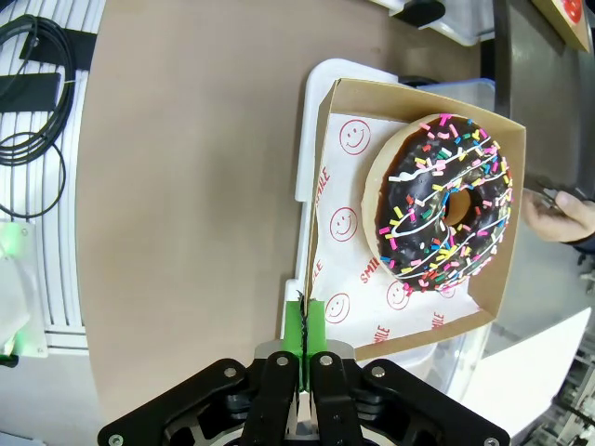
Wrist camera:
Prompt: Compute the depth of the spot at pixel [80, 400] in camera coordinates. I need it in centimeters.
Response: 133.6 cm.

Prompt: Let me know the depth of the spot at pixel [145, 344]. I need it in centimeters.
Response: 37.8 cm.

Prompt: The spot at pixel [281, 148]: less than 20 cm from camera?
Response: No.

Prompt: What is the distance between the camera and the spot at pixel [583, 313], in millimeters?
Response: 1096 mm.

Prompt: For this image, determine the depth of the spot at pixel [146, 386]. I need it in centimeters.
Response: 38.7 cm.

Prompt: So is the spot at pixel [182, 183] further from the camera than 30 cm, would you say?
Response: Yes.

